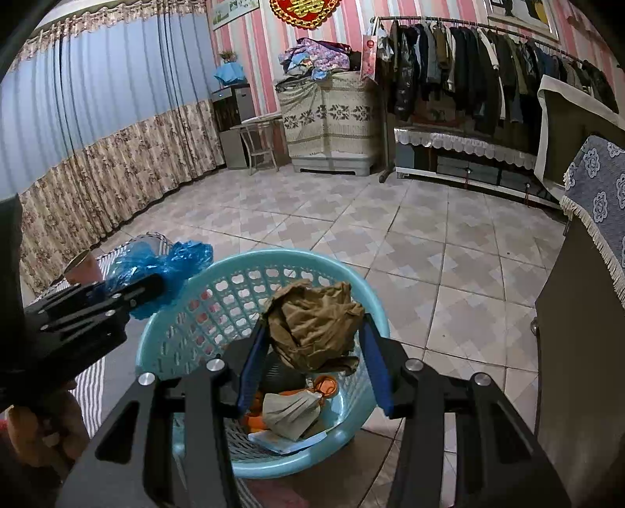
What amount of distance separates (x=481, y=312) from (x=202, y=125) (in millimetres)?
3089

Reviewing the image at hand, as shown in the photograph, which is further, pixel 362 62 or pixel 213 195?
pixel 213 195

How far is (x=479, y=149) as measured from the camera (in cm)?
128.2

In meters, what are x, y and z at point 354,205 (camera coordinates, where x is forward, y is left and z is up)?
(1.450, -0.250, 0.313)

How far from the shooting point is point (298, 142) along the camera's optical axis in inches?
75.22

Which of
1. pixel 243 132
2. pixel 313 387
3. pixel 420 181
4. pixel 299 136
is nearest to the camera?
pixel 313 387

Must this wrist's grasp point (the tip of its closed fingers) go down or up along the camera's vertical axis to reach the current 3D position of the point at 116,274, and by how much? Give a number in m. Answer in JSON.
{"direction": "up", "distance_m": 0.022}

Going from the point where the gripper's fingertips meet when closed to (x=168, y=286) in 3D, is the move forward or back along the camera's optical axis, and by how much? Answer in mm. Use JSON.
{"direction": "forward", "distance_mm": 36}

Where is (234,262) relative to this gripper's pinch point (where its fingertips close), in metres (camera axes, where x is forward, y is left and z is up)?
(0.159, 0.099, 0.029)

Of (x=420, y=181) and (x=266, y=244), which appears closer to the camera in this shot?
(x=266, y=244)

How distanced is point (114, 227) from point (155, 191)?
621mm

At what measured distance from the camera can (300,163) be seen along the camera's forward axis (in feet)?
6.731

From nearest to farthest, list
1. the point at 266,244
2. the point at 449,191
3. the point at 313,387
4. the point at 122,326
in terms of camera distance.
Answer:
1. the point at 122,326
2. the point at 313,387
3. the point at 266,244
4. the point at 449,191

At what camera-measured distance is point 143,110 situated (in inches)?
66.38

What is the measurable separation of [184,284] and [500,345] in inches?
34.87

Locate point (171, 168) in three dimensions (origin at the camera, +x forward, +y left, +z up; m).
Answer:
(2.243, 1.599, 0.995)

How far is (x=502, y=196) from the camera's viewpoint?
4.555 ft

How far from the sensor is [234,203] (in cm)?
177.6

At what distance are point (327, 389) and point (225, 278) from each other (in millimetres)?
241

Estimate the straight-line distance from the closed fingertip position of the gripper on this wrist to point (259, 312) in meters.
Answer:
0.223

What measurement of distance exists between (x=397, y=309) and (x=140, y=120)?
9.143ft

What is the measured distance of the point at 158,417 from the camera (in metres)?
0.051

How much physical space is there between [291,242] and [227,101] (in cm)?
210.6

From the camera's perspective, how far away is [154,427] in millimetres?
45

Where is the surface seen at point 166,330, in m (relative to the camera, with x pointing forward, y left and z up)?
(0.229, 0.169, -0.085)

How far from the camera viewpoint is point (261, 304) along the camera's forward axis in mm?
329

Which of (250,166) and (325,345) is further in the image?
(250,166)
